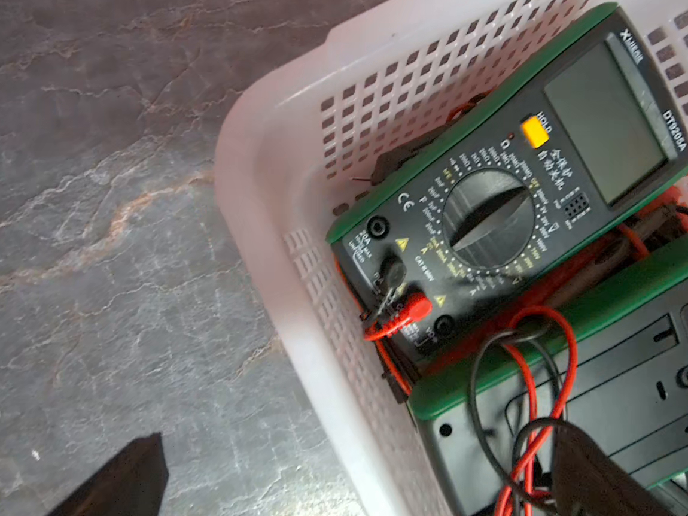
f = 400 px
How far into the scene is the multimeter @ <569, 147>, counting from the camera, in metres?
about 0.184 m

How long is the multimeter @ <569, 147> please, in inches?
about 6.6 in

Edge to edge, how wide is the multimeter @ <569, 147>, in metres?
about 0.080 m

